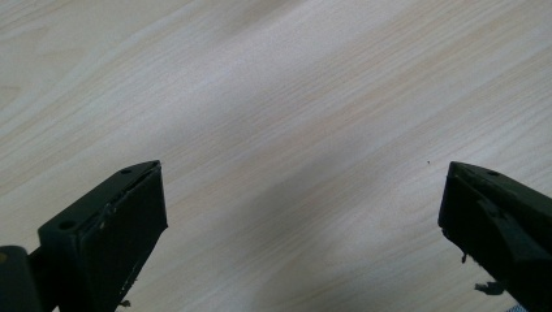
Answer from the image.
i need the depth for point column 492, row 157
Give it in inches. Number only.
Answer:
5.9
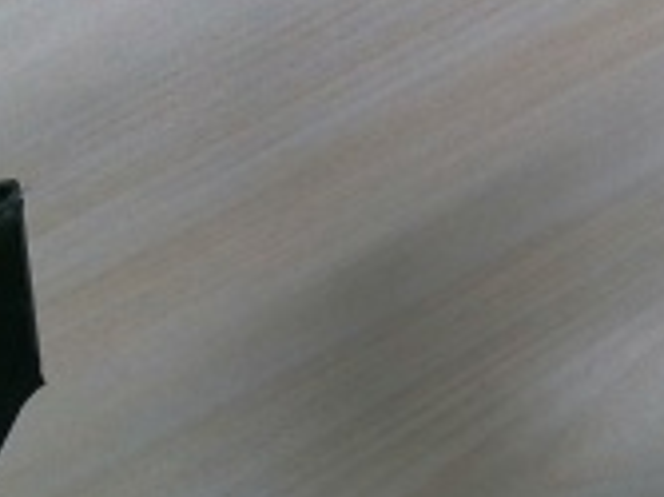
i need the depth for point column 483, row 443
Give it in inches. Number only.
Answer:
5.9
